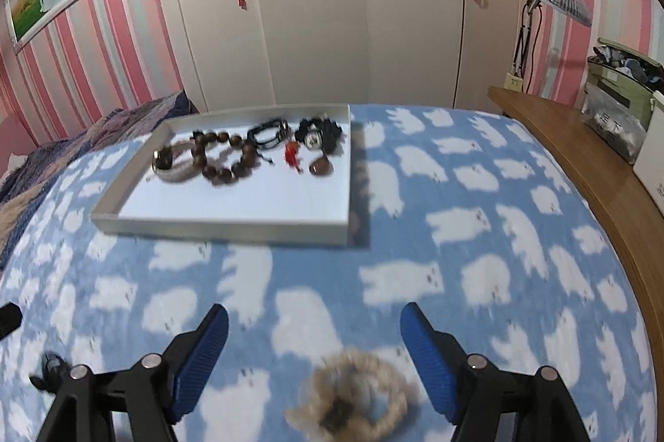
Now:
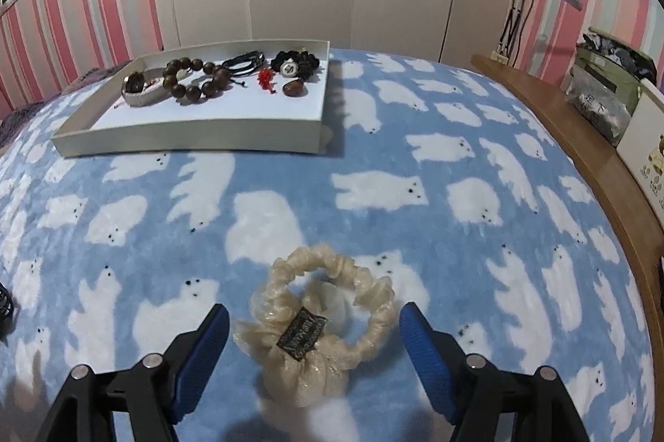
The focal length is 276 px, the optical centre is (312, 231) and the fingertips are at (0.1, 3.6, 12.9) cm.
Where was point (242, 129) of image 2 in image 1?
[277, 227]
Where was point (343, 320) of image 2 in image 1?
[368, 401]
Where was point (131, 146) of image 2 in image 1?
[171, 232]
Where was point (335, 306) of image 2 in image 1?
[362, 392]
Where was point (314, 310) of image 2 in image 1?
[345, 397]
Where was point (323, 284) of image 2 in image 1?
[353, 376]
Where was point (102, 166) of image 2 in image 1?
[145, 251]
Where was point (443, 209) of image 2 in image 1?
[457, 295]
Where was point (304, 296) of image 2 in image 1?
[338, 387]
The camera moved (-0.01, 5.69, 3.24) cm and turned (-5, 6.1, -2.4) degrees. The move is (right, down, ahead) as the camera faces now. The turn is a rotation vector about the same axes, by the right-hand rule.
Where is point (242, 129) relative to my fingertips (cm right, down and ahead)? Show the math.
Match in image 1: (277, 227)
Lens distortion: too large to triangulate
Depth ≈ 20.6 cm
Right of the camera ≈ -5.6 cm
Down from the camera ≈ -8.2 cm
Offset = (right, down, depth) - fingertips = (-5.6, -8.2, 20.6) - (0.1, 3.6, 12.9) = (-5.7, -11.8, 7.7) cm
Between the fingers? no
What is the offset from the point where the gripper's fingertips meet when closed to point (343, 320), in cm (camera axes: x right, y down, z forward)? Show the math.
Match in image 1: (368, 401)
Lens distortion: too large to triangulate
Depth ≈ 14.0 cm
Right of the camera ≈ 1.6 cm
Down from the camera ≈ 4.7 cm
Offset = (right, down, depth) - fingertips = (1.6, 4.7, 14.0) - (0.1, 3.6, 12.9) = (1.5, 1.1, 1.1) cm
Between the fingers? maybe
